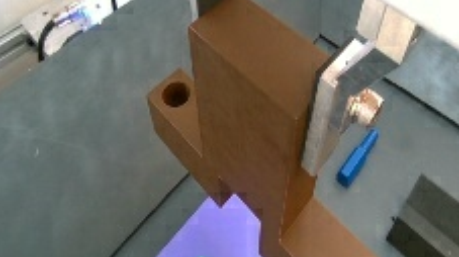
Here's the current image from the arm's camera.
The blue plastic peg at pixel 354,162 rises 2 centimeters from the table.
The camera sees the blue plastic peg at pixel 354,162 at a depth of 49 centimeters.
